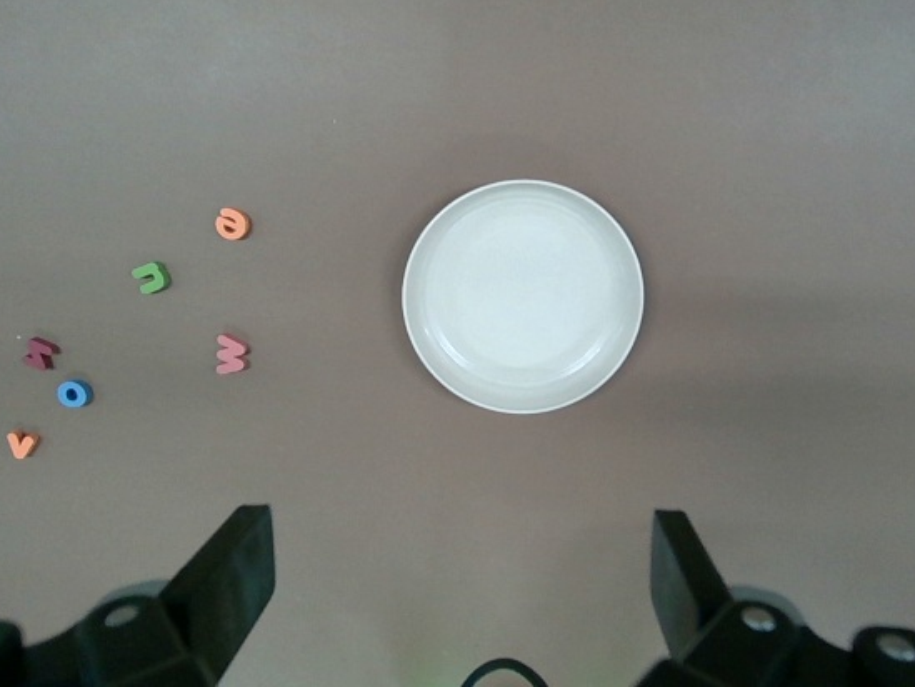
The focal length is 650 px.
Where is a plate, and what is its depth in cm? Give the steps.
Position in the image: (524, 282)
Edges: (402, 296), (642, 296)
Apparent size = 642 - 402 = 240 px
Physical size ≈ 19.8 cm
Distance = focal length × physical size / apparent size = 650 × 19.8 / 240 = 53.6 cm
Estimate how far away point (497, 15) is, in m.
0.505
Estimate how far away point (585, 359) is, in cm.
55.9
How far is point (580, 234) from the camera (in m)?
0.536
